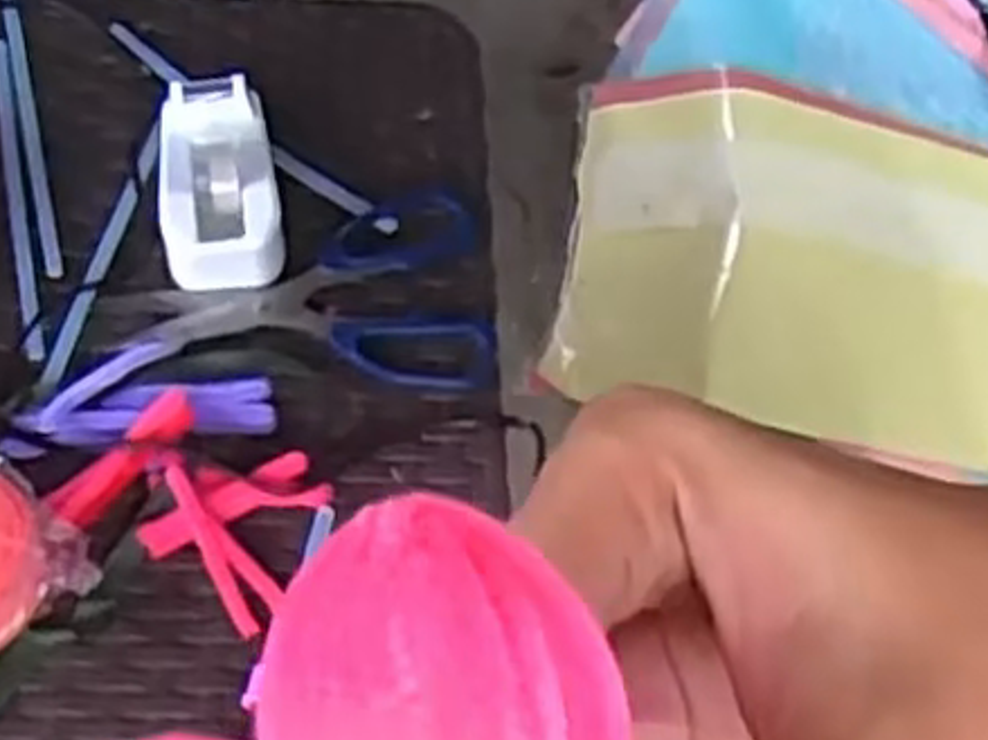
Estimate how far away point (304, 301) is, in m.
0.68
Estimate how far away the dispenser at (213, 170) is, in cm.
69.7
